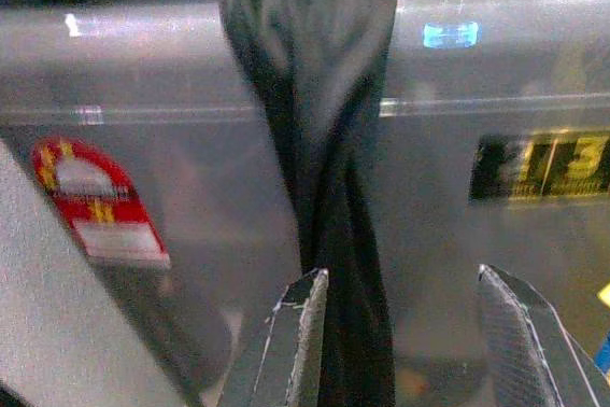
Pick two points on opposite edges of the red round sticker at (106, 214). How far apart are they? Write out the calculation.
True size ≈ 12.3 cm
Edges: (56, 137), (139, 264)
Size in the image = √((139 − 56)² + (264 − 137)²) = 152 px
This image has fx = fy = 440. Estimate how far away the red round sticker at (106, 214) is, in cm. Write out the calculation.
Depth = focal length × true size / size in the image = 440 × 12.3 / 152 = 35.6 cm
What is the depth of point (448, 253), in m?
0.335
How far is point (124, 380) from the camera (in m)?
0.639
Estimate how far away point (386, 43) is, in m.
0.242
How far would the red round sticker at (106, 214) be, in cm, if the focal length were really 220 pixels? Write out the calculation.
Depth = focal length × true size / size in the image = 220 × 12.3 / 152 = 17.8 cm
